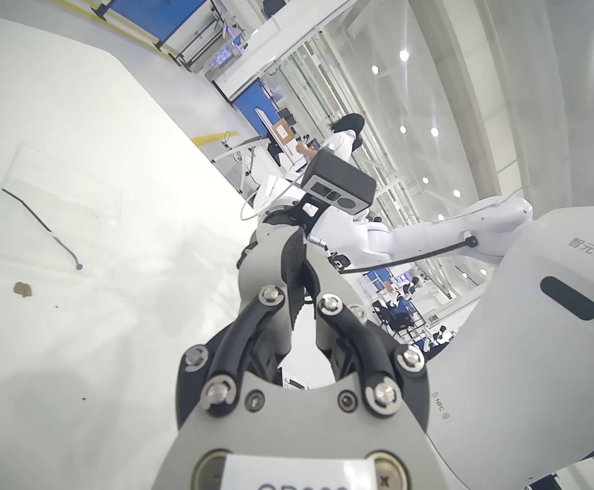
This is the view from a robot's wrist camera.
Estimate how far from the lens the spot at pixel (233,228) is.
Answer: Seen from the camera, the spot at pixel (233,228) lies at a depth of 0.53m.
Which object, the spot at pixel (136,180) or the spot at pixel (212,77), has more distance to the camera?
Answer: When the spot at pixel (136,180) and the spot at pixel (212,77) are compared by camera distance, the farther is the spot at pixel (212,77).
For this image, is the spot at pixel (489,145) less than 6m away from the camera? Return a boolean.
Answer: true
